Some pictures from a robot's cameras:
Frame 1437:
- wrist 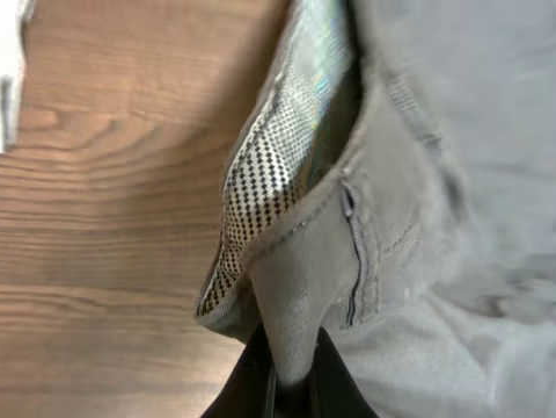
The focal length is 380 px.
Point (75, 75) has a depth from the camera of 0.267 m.
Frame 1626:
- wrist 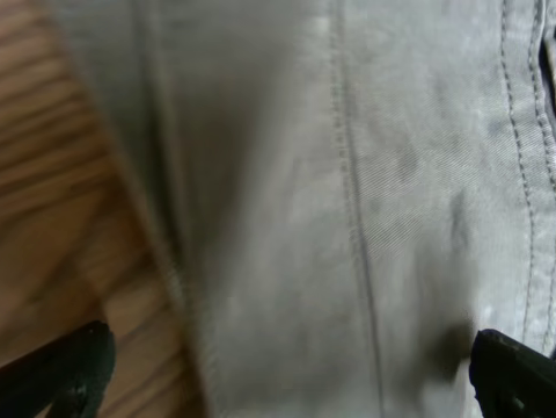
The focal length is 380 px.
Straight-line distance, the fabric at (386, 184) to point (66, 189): 0.081 m.
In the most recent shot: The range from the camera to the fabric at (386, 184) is 0.102 m.
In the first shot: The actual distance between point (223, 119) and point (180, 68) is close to 0.047 m.
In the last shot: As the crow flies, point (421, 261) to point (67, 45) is 0.103 m.
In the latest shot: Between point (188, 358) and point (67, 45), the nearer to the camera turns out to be point (67, 45).
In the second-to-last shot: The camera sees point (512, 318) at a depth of 0.317 m.
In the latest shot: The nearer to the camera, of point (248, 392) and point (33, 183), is point (33, 183).
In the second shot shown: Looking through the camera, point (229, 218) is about 0.098 m away.
